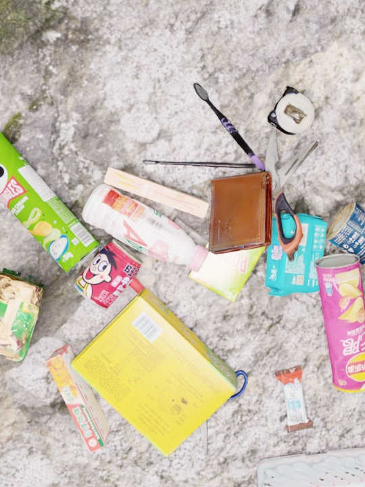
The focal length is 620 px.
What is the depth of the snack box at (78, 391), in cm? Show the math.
Opposite edges: (55, 350), (103, 445)
Physical size ~ 16.5 cm
Size in pixels = sqrt((103 - 55)**2 + (445 - 350)**2) = 106 px
Depth = focal length * physical size / size in pixels = 620 * 16.5 / 106 = 96.5 cm
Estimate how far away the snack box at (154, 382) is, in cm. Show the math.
Opposite edges: (108, 323), (208, 419)
Physical size ~ 21.4 cm
Size in pixels = sqrt((208 - 108)**2 + (419 - 323)**2) = 139 px
Depth = focal length * physical size / size in pixels = 620 * 21.4 / 139 = 95.5 cm
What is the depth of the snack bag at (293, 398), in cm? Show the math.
Opposite edges: (288, 368), (299, 429)
Physical size ~ 10.2 cm
Size in pixels = sqrt((299 - 288)**2 + (429 - 368)**2) = 62 px
Depth = focal length * physical size / size in pixels = 620 * 10.2 / 62 = 102.0 cm
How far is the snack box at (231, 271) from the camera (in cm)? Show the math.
Opposite edges: (262, 247), (232, 301)
Physical size ~ 9.9 cm
Size in pixels = sqrt((262 - 232)**2 + (301 - 247)**2) = 62 px
Depth = focal length * physical size / size in pixels = 620 * 9.9 / 62 = 99.0 cm
